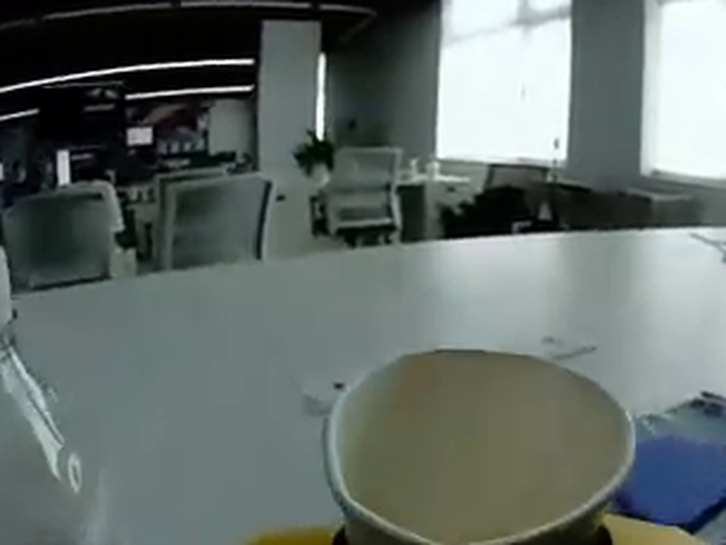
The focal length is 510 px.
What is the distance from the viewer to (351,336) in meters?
0.536

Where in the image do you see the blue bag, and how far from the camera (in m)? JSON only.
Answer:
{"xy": [693, 465], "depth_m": 0.243}

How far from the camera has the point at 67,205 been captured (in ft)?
6.337

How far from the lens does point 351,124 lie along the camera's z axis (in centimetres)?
629.8

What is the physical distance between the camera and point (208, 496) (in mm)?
277

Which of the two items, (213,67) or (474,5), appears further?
(213,67)

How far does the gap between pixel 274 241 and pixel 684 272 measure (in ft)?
8.276

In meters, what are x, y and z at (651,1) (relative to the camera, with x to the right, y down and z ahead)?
(1.585, -1.654, 2.298)

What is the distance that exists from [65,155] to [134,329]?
275.7 centimetres

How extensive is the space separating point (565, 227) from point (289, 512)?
2736mm

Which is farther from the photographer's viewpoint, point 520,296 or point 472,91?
point 472,91

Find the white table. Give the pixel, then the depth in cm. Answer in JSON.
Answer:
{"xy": [360, 322], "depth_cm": 57.4}

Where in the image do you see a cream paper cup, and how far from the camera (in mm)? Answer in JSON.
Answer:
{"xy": [479, 500], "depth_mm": 123}

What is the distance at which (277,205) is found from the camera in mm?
3037

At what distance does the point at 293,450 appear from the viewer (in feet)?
1.062

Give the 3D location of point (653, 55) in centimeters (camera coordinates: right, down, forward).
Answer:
(159.2, -129.7, 235.9)

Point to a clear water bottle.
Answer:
[3, 489]

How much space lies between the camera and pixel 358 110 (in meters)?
6.159

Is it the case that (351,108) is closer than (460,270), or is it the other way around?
(460,270)

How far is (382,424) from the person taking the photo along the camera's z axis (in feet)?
0.388

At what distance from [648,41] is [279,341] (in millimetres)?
2854
